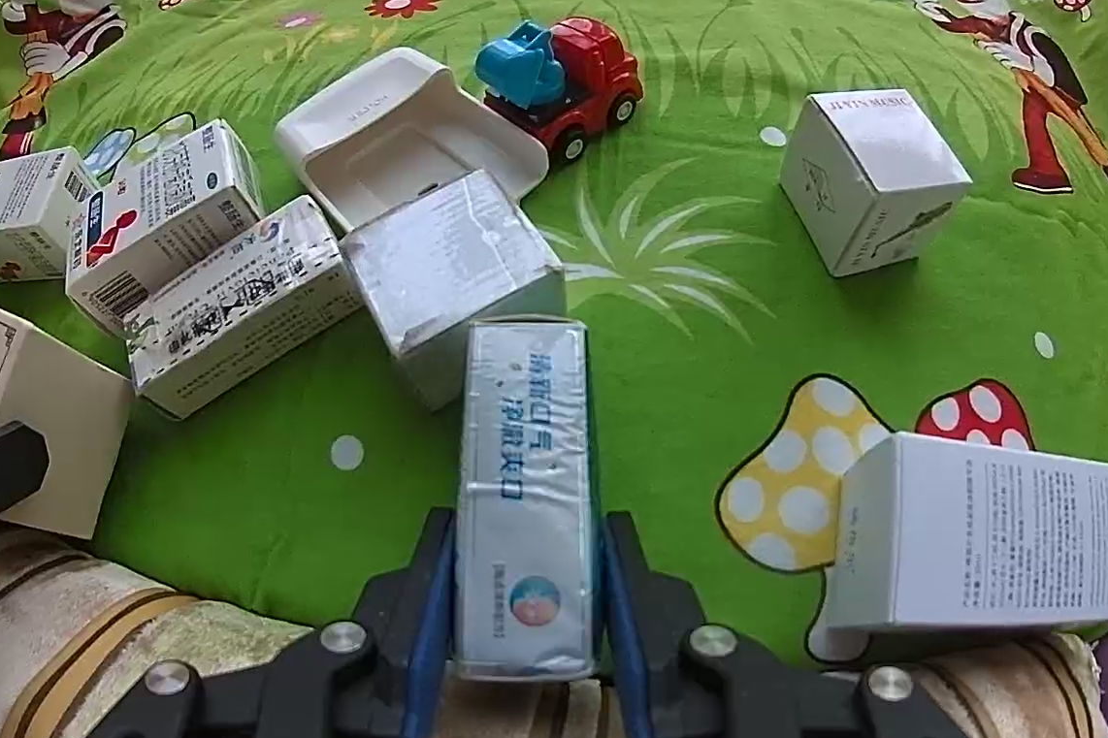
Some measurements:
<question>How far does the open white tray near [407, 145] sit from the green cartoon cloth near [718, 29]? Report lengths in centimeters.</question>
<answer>Approximately 14.4 cm.</answer>
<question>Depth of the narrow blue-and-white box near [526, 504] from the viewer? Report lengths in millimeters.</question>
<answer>Approximately 107 mm.</answer>
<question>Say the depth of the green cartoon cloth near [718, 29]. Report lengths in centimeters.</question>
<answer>About 22.0 cm.</answer>
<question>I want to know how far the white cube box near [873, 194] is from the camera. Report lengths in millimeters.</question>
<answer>Looks like 132 mm.</answer>
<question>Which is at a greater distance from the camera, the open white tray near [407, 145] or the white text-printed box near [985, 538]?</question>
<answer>The open white tray is deeper.</answer>
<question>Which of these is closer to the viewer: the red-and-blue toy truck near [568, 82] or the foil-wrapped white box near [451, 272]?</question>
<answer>The foil-wrapped white box is nearer.</answer>
